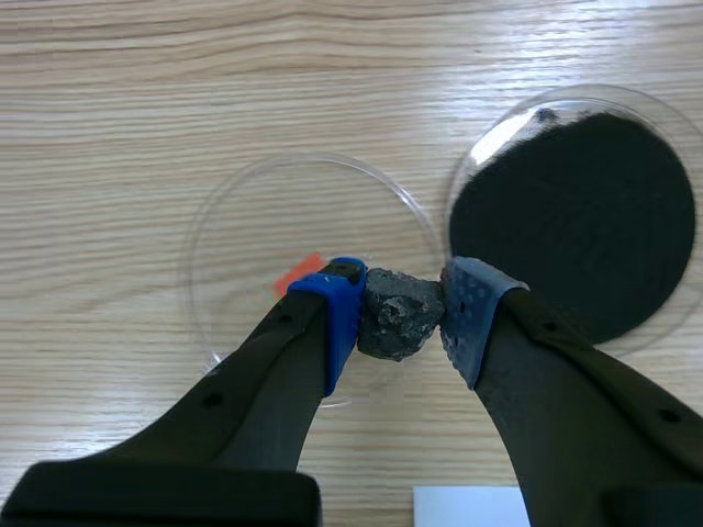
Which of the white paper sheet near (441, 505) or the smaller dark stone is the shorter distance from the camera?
Between the white paper sheet and the smaller dark stone, the one that comes first in depth is the smaller dark stone.

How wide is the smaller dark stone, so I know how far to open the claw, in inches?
The width across the smaller dark stone works out to 0.9 in.

